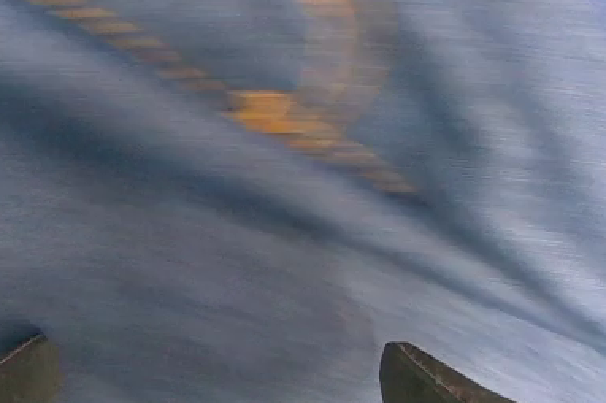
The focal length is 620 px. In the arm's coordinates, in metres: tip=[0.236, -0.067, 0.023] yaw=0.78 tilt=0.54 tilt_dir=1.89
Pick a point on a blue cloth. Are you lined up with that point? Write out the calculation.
Blue cloth: at (502, 180)
Going straight down, the gripper lands at: (208, 333)
Gap right in the picture ≈ 0.076 m
Gap up in the picture ≈ 0.037 m
Picture right, in the arm's axes = (cos(yaw), sin(yaw)) = (cos(0.78), sin(0.78)) = (0.711, 0.703)
Picture up, in the arm's axes = (-sin(yaw), cos(yaw)) = (-0.703, 0.711)
Move = gap right · picture right + gap up · picture up = 0.076 · (0.711, 0.703) + 0.037 · (-0.703, 0.711) = (0.028, 0.080) m
New position = tip + move = (0.236, -0.067) + (0.028, 0.080) = (0.264, 0.013) m
Length of the move = √(0.028² + 0.080²) = 0.085 m
Lined up (within 0.02 m)? 0.085 ≥ 0.02, so no
